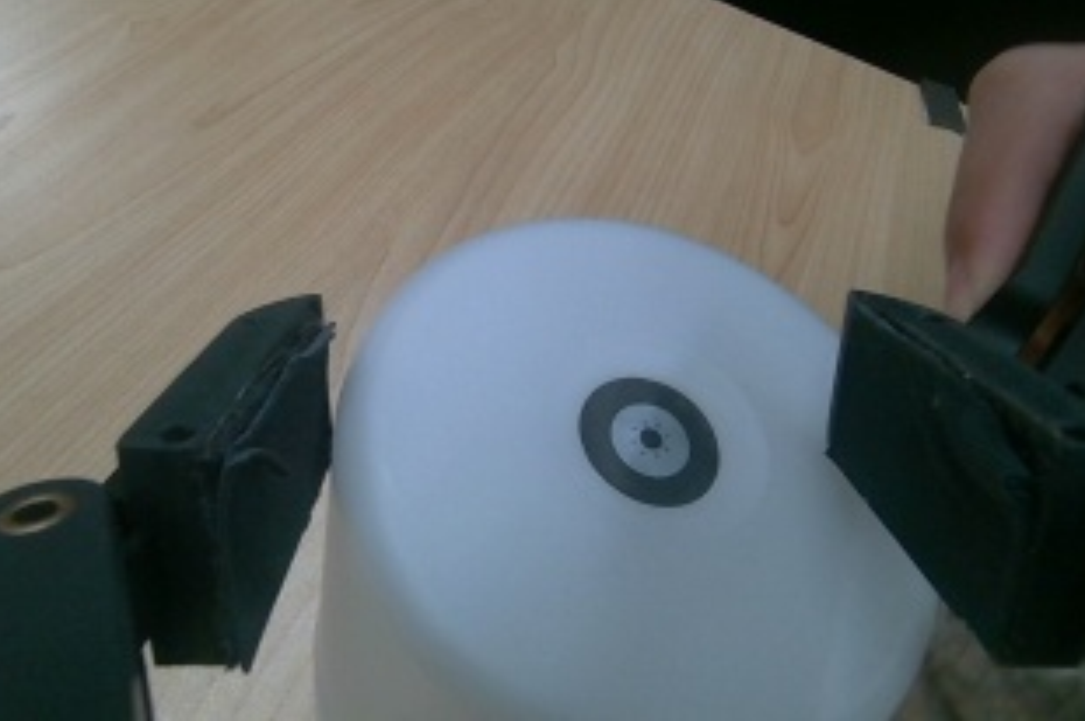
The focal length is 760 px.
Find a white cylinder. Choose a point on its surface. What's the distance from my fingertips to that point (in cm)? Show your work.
Where the fingertips would meet: pixel (565, 352), depth ≈ 11.4 cm
White cylinder: pixel (610, 554), depth ≈ 8.1 cm
Ahead = object depth - fingertip depth = 8.1 - 11.4 = -3.3 cm
Right of the fingertips ≈ 0.2 cm
Down from the fingertips ≈ 2.0 cm
Total distance = √(ahead² + right² + down²) = √((-3.3)² + 0.2² + 2.0²) = 3.9 cm
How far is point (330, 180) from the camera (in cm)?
28.8
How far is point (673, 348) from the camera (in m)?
0.10
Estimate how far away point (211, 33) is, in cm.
33.0
